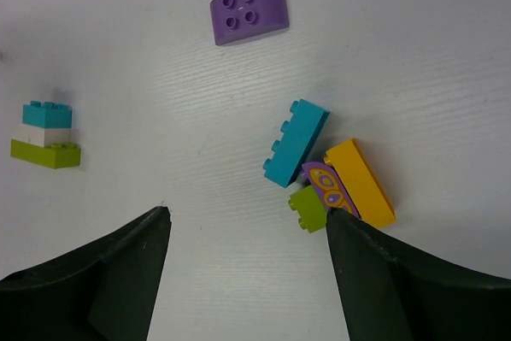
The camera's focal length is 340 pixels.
<question>If a cloth were dragged sideways across the view toward the left, which would be the final one it met, the yellow brick near [373, 206] or the green brick near [58, 155]?</question>
<answer>the green brick</answer>
<question>Pulling a string tight with the teal lego near [302, 130] as the anchor and the green brick near [58, 155] as the far end, which way does it stretch in the image, left or right?</question>
<answer>left</answer>
<question>Looking from the bottom of the picture upward, is the yellow brick near [373, 206] seen earlier than the purple brick near [252, 10]?</question>
<answer>yes</answer>
<question>If the robot pushed the yellow brick near [373, 206] sideways toward the purple brick near [252, 10], would it push to the right or left, as seen by the camera?</question>
<answer>left</answer>
<question>Which has less clearance from the photo's top edge, the purple brick near [252, 10] or the teal lego near [302, 130]?</question>
<answer>the purple brick</answer>
